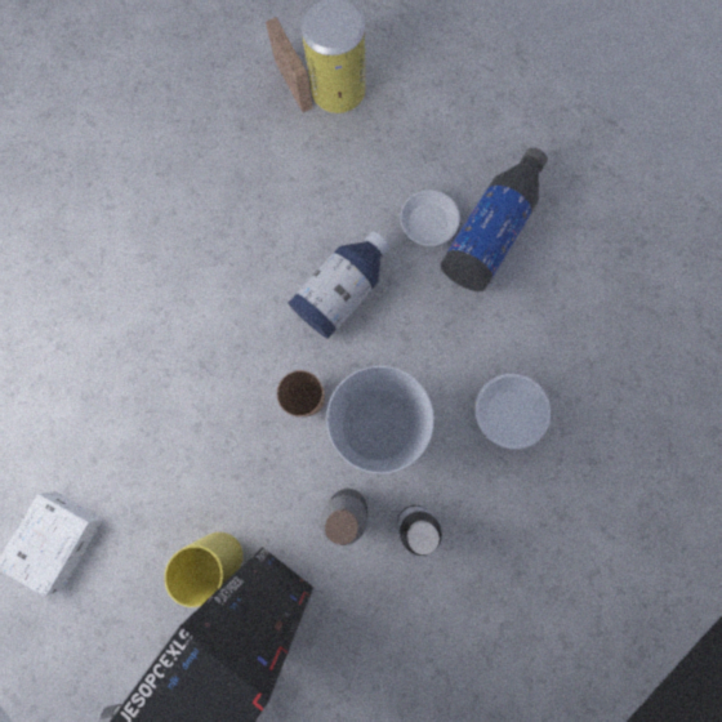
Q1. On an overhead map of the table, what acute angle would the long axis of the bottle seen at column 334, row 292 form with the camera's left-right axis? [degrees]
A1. 49°

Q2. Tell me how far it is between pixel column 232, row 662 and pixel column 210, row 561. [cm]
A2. 26.1 cm

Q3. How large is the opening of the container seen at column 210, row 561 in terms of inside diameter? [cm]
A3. 5.6 cm

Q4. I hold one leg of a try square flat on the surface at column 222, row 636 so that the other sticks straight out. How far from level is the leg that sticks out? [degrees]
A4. 0°

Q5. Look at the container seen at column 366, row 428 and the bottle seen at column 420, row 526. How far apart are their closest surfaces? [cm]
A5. 5.6 cm

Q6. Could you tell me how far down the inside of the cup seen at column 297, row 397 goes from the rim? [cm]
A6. 7.1 cm

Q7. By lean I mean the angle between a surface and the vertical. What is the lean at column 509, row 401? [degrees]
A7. 90°

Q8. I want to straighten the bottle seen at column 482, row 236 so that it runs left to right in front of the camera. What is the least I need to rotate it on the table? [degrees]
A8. 58°

